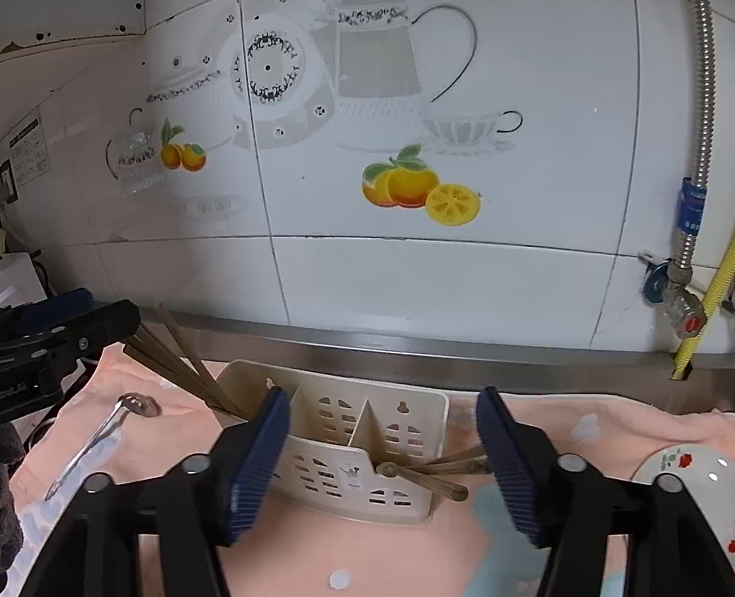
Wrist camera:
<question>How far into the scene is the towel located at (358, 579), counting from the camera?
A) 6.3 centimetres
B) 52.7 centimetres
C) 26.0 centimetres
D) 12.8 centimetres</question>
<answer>C)</answer>
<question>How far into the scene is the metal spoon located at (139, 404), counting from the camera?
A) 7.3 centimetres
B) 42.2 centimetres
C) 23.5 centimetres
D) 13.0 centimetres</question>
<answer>B)</answer>
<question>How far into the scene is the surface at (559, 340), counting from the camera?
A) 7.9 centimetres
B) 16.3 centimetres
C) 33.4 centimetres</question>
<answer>C)</answer>
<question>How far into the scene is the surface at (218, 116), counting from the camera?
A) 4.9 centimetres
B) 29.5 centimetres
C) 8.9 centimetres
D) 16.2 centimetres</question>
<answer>B)</answer>
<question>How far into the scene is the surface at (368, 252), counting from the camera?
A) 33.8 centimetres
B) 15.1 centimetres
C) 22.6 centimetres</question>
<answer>A)</answer>
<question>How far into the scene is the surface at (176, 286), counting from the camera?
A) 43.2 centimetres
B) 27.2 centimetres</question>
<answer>A)</answer>
